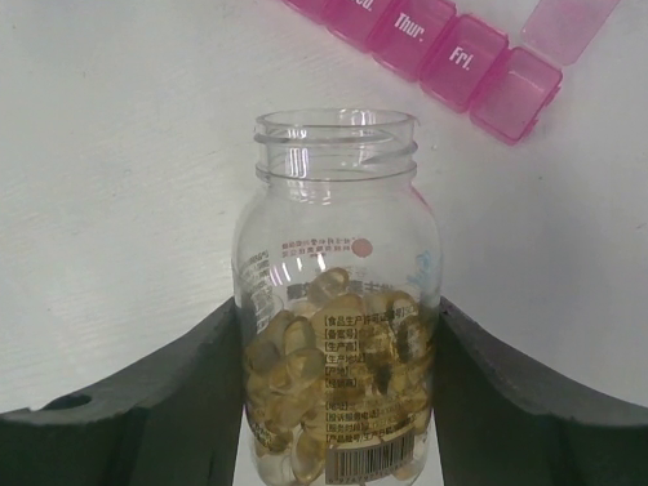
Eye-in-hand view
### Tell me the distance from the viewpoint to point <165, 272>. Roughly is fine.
About 29cm.

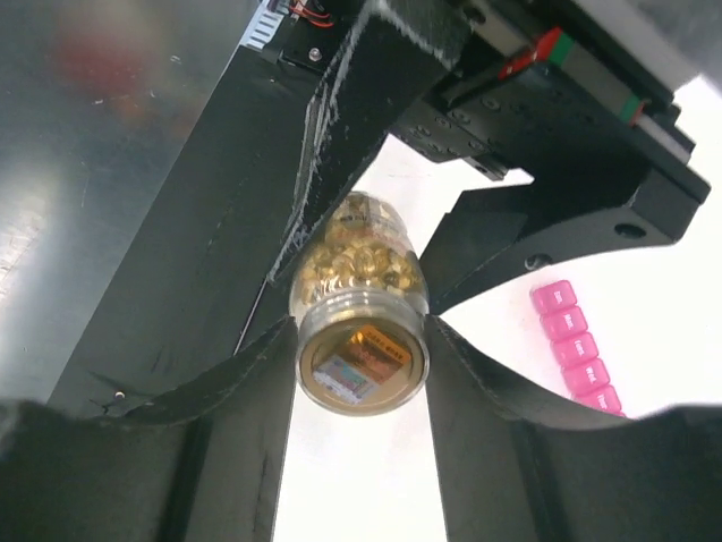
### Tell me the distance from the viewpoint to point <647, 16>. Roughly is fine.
About 9cm.

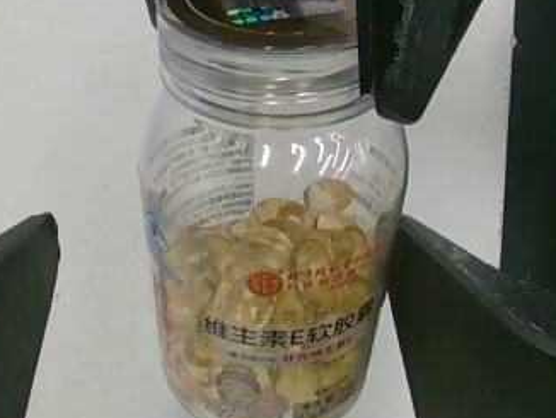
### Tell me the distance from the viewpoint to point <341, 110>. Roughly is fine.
About 10cm.

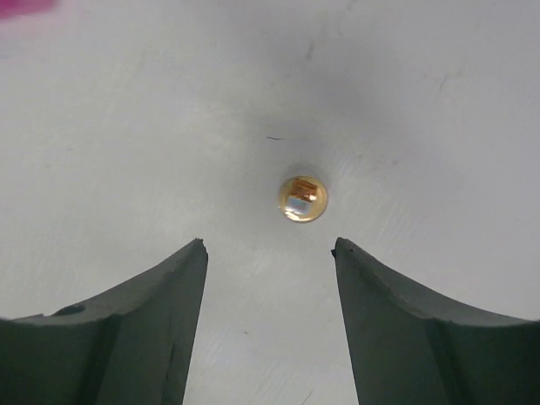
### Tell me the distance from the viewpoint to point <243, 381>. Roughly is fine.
About 31cm.

